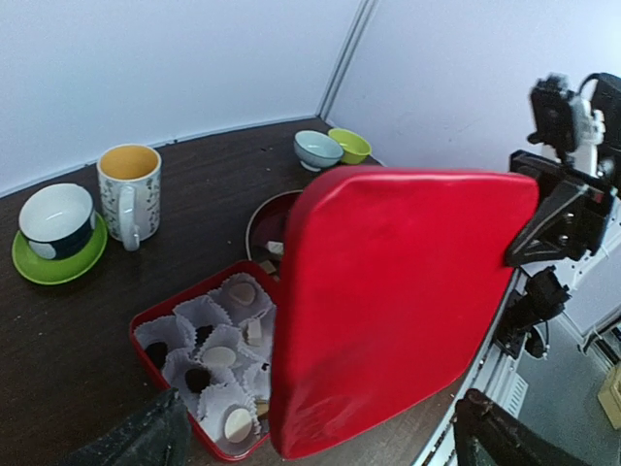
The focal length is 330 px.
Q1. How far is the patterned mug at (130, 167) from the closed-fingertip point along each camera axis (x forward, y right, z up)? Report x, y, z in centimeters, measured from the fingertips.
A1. (30.9, -26.7, 16.0)

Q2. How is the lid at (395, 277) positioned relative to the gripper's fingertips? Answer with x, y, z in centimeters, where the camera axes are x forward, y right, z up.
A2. (4.8, 3.3, 3.8)

